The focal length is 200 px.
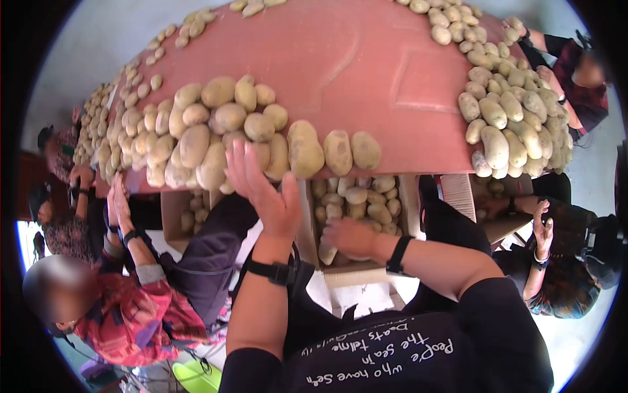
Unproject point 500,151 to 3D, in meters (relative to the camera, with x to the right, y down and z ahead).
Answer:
(0.363, -0.083, 0.290)

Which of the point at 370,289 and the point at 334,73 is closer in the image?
the point at 334,73

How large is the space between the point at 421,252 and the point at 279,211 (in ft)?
0.821

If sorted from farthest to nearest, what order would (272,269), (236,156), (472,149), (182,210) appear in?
(182,210), (472,149), (272,269), (236,156)

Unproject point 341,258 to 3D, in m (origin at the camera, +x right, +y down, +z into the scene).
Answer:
(0.048, 0.185, 0.541)

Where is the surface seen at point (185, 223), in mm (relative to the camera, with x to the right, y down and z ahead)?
(-580, 131, 687)

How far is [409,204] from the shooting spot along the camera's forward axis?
55.0 cm

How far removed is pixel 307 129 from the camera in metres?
0.363

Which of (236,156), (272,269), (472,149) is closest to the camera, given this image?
(236,156)

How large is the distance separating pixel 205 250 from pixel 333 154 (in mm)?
442

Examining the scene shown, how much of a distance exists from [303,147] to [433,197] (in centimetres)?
62.1

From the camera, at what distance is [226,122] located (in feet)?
1.013

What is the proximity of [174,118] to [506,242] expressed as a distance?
1392 millimetres

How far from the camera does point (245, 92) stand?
0.345 meters

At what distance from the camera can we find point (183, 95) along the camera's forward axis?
0.270 metres

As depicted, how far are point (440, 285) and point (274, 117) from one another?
0.438m

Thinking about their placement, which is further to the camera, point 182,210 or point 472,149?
point 182,210

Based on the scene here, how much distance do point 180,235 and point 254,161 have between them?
2.244ft

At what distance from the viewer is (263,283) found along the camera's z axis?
283 millimetres

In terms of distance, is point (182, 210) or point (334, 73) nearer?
point (334, 73)

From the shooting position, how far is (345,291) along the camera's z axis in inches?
30.48

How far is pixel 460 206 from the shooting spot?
1.833 ft

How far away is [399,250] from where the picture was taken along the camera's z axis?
34.2 centimetres
